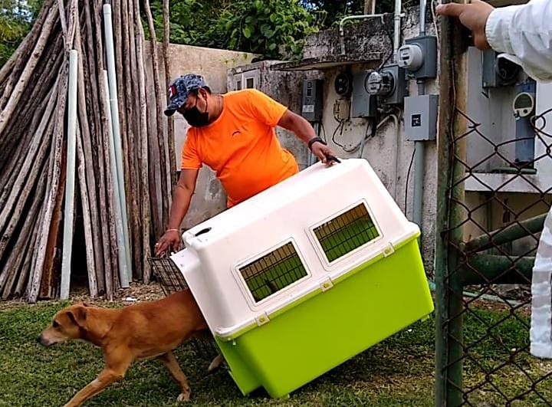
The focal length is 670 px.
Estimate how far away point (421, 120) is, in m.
5.336
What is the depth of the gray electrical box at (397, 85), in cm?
568.6
